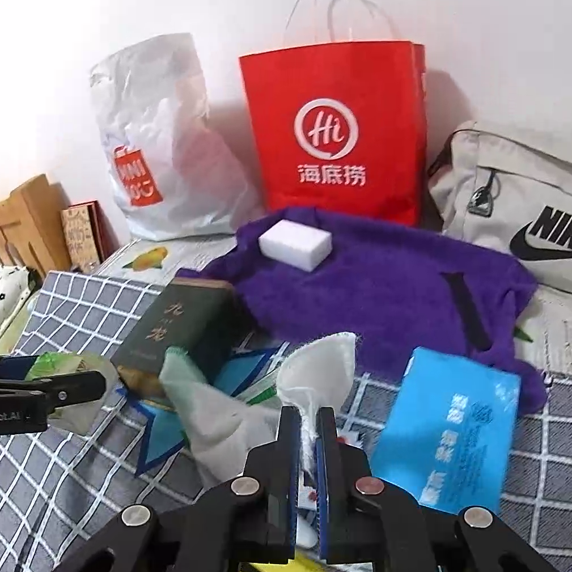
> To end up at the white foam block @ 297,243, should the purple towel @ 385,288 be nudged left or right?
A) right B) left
B)
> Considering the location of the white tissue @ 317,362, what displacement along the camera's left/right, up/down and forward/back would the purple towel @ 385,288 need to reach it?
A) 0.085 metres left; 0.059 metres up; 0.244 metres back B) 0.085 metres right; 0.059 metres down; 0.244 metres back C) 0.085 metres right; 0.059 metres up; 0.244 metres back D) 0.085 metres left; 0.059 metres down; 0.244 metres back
D)
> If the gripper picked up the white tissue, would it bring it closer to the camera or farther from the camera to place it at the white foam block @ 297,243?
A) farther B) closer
A)
